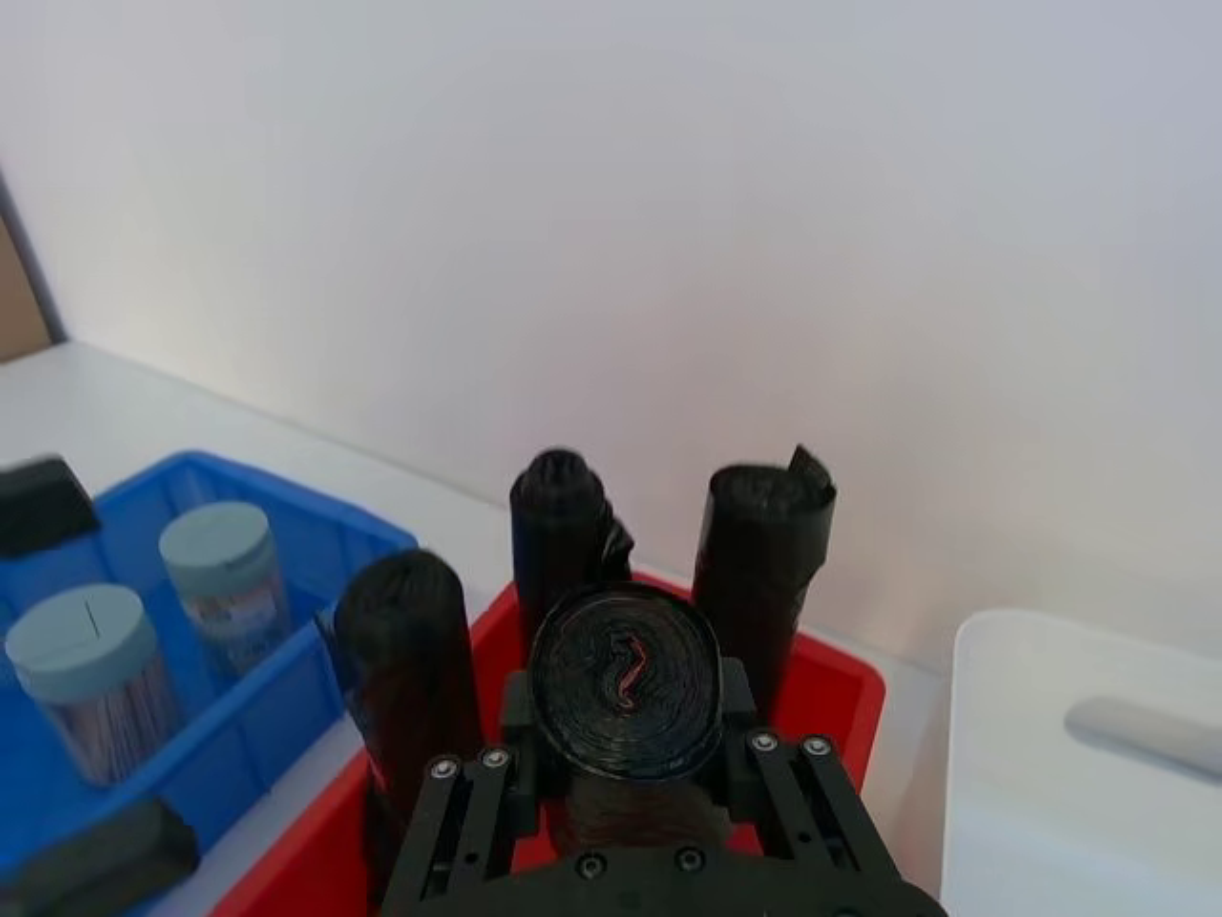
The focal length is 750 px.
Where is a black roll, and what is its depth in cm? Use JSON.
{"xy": [766, 533], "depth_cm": 27.2}
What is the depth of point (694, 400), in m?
0.416
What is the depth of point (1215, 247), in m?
0.277
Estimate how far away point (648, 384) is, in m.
0.425
